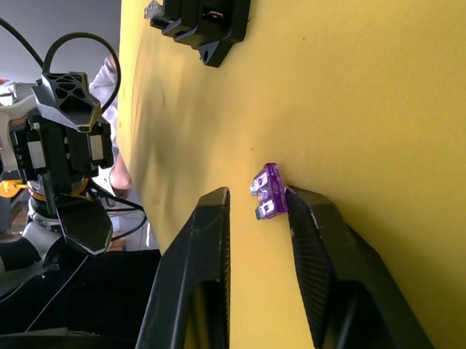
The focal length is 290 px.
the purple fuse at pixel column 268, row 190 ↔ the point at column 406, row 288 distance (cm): 5.1
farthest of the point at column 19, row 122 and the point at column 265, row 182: point at column 19, row 122
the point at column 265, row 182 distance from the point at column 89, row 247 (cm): 11.7
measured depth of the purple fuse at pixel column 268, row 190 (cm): 10.3
